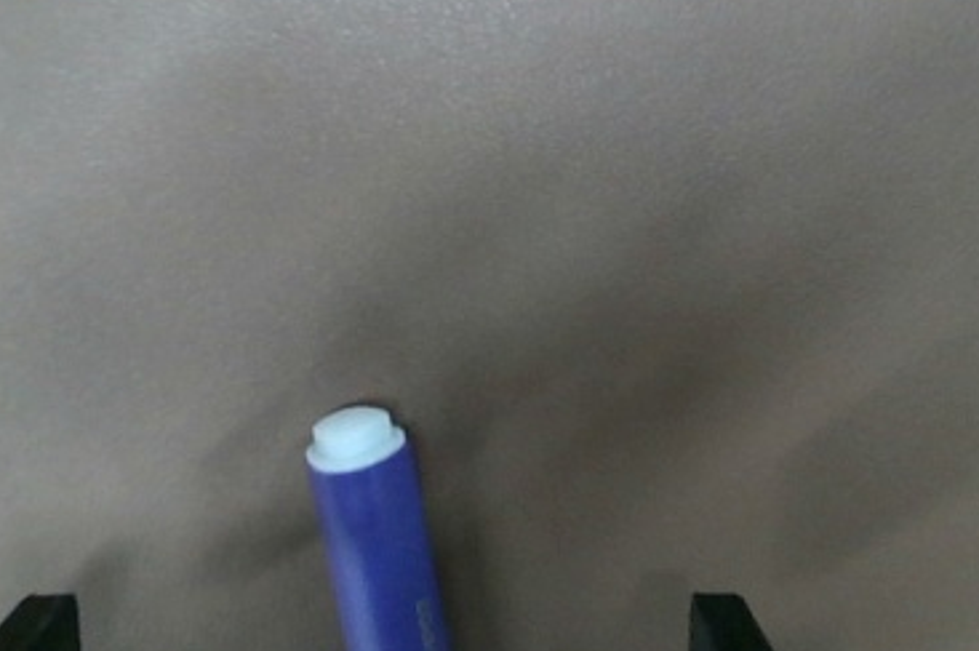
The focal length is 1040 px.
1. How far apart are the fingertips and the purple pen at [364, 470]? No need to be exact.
About 3 centimeters
